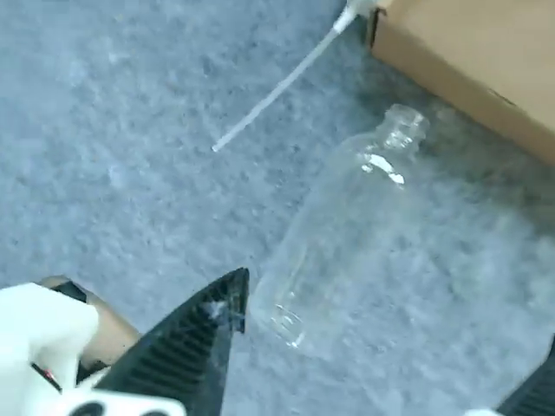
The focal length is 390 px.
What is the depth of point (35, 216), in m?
0.219
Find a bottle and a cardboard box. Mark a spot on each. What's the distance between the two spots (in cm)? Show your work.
Bottle: at (301, 298), depth ≈ 19.7 cm
Cardboard box: at (480, 54), depth ≈ 18.1 cm
Gap across the image ≈ 14.3 cm
Depth gap = 19.7 - 18.1 = 1.6 cm
Total distance = sqrt(gap across the image^2 + depth gap^2) = sqrt(14.3^2 + 1.6^2) = 14.4 cm
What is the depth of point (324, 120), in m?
0.194
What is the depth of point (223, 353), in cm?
9.6
